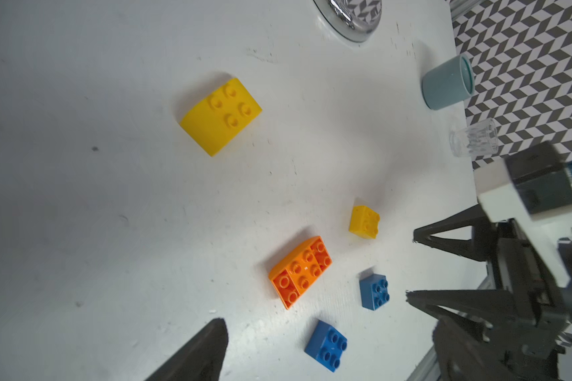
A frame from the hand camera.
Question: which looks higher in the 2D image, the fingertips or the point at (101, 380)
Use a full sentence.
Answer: In the 2D image, the fingertips appear higher than the point at (101, 380).

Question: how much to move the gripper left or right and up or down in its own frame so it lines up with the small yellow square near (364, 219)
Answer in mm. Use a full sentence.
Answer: To center the small yellow square near (364, 219) on the tool axis, the gripper moves 61 mm to the right and 63 mm down.

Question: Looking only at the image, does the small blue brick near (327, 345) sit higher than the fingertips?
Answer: No.

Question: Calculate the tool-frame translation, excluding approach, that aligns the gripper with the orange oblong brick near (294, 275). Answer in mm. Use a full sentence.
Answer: The alignment correction needed for the orange oblong brick near (294, 275) in the gripper's own frame is 20 mm to the left and 70 mm down.

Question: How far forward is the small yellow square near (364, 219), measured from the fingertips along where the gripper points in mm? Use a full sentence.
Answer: Moving straight along its axis, the tool tip reaches the level of the small yellow square near (364, 219) after 171 mm.

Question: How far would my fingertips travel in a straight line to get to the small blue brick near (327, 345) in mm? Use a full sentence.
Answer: Measured from the fingertips, the small blue brick near (327, 345) is 159 mm away.

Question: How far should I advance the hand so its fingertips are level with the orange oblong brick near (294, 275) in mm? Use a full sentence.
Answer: For the fingertips to be even with the orange oblong brick near (294, 275), the arm must advance 93 mm.

